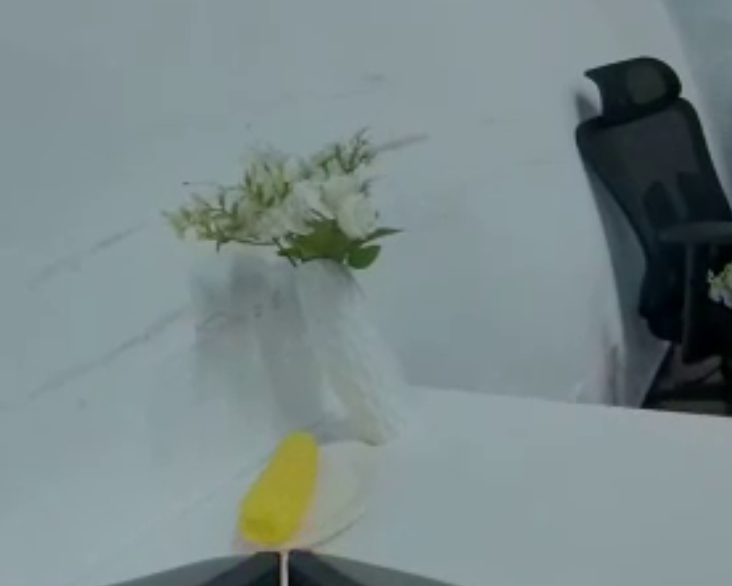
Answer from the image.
**I'm wondering how far the corn located at 281,487 is from the point at 204,275. [centimetres]**
26.3

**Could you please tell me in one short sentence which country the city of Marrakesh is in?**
Marrakesh is in Morocco.

**i need the depth for the point at 402,77
[centimetres]**
71.6

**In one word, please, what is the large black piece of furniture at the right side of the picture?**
Chair

**Is the small white plate located at 342,487 or is the point at 379,67 the farther one from the camera?**
point at 379,67

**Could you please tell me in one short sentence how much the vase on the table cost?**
I'm sorry, but the photo can't show what the vase cost.

**How far is the corn located at 281,487 from where the picture was taken, in centimetres?**
33.0

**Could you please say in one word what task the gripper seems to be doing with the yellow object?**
Grasping

